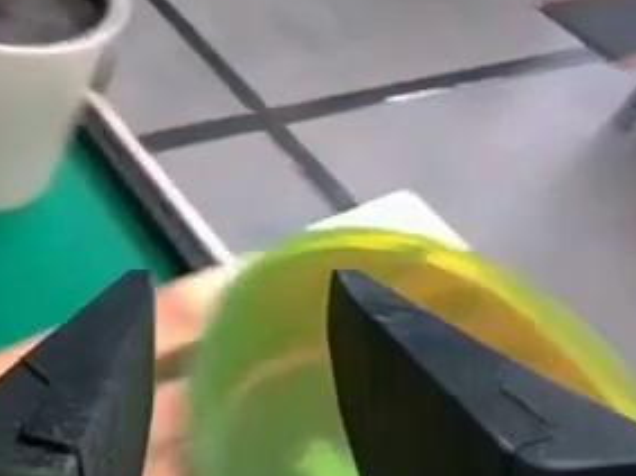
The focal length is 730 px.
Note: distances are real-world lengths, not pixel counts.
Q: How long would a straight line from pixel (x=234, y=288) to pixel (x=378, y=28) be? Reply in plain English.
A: The distance of pixel (x=234, y=288) from pixel (x=378, y=28) is about 2289 mm.
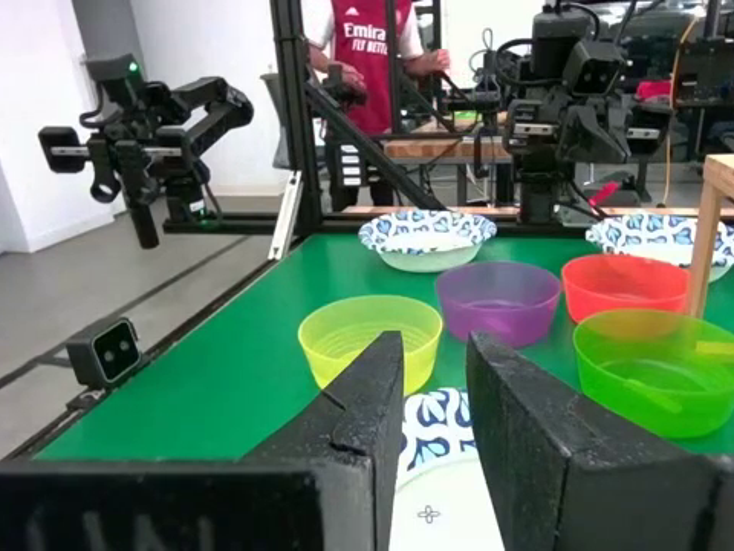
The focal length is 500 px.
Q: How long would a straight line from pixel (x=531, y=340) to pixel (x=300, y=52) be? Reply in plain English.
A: The distance of pixel (x=531, y=340) from pixel (x=300, y=52) is about 574 mm.
